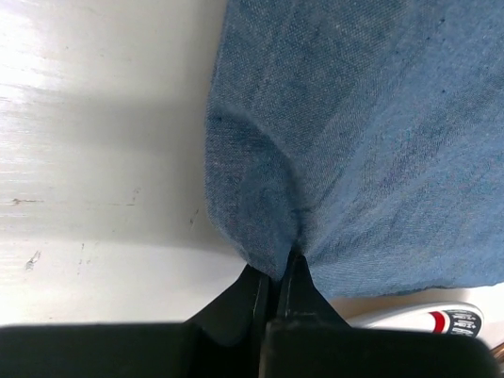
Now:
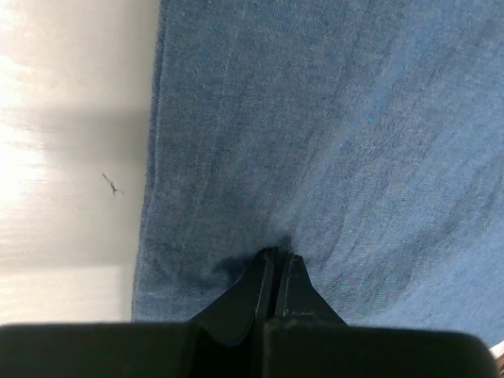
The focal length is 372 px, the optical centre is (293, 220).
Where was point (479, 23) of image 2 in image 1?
out of view
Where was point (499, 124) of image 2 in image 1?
out of view
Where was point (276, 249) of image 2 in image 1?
moved
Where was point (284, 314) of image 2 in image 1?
on the gripper
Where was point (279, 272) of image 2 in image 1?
on the gripper
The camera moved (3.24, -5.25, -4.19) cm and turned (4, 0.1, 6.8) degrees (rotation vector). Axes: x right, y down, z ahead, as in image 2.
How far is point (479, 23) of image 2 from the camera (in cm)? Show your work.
In image 1: out of view, so can't triangulate
Depth by eye ≈ 12.1 cm
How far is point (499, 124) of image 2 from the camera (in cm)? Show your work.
In image 1: out of view, so can't triangulate
Depth by eye ≈ 15.3 cm
